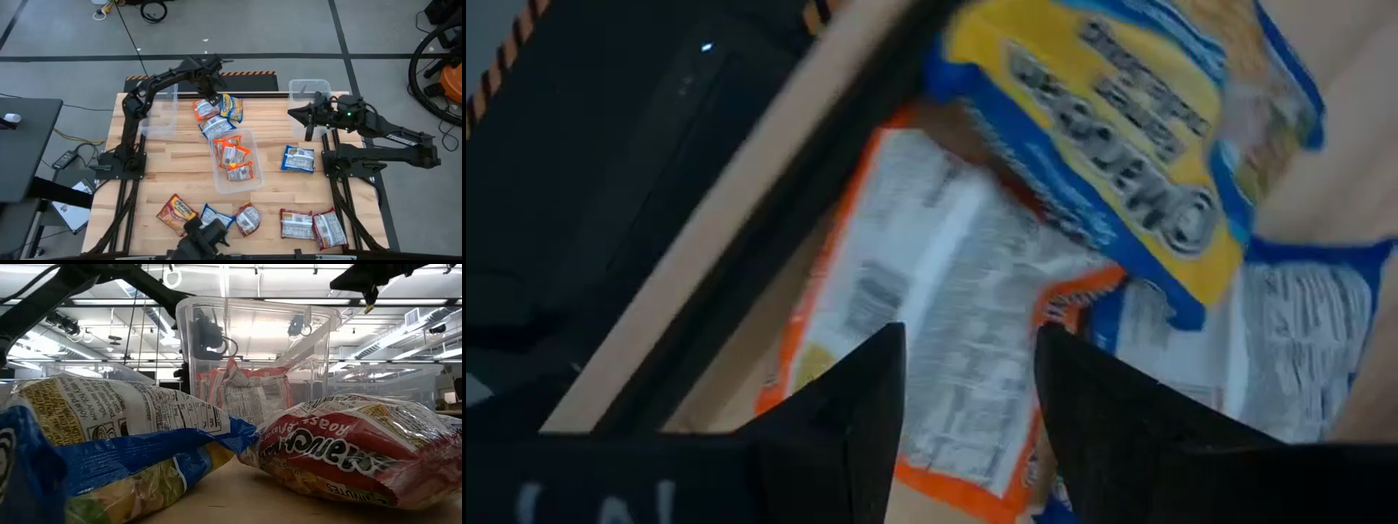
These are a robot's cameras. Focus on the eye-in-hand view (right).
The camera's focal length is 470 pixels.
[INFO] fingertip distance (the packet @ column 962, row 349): 1.7 inches
